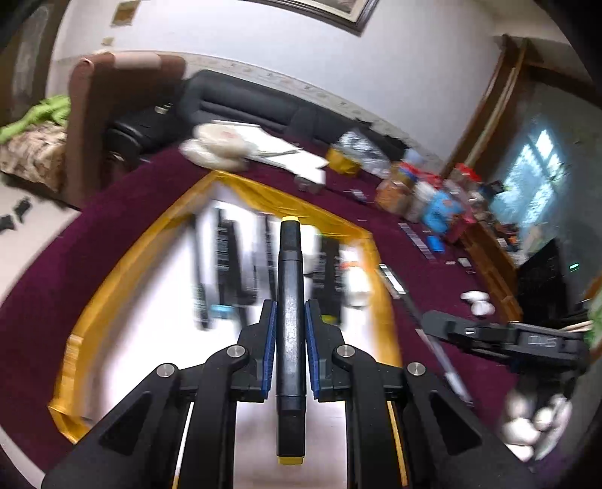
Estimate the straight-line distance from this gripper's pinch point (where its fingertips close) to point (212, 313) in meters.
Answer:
0.079

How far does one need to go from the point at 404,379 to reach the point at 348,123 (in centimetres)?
164.0

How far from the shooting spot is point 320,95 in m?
1.422

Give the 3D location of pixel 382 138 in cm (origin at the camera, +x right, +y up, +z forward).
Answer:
(67.1, 78.4, 145.3)

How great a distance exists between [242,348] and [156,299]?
12.3 centimetres

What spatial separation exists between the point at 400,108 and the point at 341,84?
0.499 m

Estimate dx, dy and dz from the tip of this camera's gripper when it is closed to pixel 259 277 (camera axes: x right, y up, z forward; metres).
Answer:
(-0.030, 0.006, 0.094)

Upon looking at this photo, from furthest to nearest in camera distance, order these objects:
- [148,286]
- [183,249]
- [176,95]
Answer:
[176,95] > [183,249] > [148,286]

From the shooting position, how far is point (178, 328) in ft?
0.509

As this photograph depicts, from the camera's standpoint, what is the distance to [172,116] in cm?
115.3

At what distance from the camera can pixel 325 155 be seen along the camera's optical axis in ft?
2.250

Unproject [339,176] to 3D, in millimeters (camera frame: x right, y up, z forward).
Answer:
(132, 189, 589)

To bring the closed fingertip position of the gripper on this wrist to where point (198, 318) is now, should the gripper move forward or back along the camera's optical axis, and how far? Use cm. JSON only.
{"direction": "forward", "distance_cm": 3.6}

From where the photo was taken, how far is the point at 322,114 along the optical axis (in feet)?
4.422

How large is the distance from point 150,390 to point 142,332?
4.18 inches

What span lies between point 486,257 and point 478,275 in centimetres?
63.9

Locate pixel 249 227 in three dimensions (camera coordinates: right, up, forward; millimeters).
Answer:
(-50, 25, 281)

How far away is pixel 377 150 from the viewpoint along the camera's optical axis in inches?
53.66

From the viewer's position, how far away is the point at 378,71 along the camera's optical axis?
1252 mm

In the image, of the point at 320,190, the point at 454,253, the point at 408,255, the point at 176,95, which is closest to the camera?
the point at 408,255

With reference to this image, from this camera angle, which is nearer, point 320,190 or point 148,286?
point 148,286

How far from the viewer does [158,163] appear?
31.1 cm

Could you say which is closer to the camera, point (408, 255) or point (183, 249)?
point (183, 249)

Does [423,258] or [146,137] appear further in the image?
[146,137]

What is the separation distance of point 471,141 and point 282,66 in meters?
1.525

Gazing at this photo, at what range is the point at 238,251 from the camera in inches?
9.06

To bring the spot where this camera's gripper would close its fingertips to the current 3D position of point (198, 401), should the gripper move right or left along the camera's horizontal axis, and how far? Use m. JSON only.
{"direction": "left", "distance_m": 0.027}
